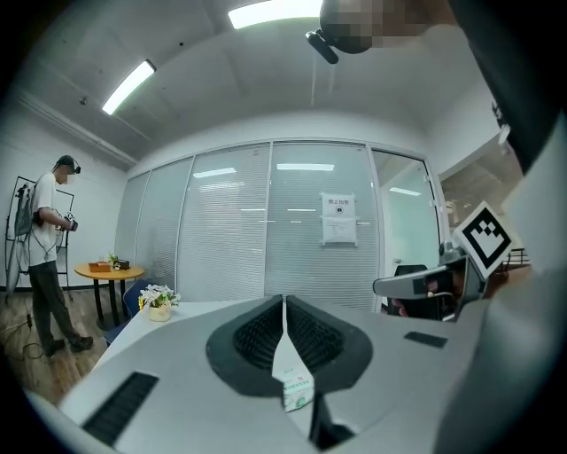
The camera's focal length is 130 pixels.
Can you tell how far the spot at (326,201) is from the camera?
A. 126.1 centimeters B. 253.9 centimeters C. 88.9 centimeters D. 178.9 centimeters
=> A.
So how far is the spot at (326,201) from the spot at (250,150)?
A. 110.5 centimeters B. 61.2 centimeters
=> A.
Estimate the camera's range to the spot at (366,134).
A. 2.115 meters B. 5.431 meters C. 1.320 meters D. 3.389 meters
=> C.
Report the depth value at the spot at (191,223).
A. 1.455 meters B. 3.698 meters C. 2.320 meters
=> A.
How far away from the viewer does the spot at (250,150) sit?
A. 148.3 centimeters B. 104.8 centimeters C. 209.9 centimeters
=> A.
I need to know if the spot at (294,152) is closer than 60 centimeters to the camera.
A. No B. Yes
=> A.
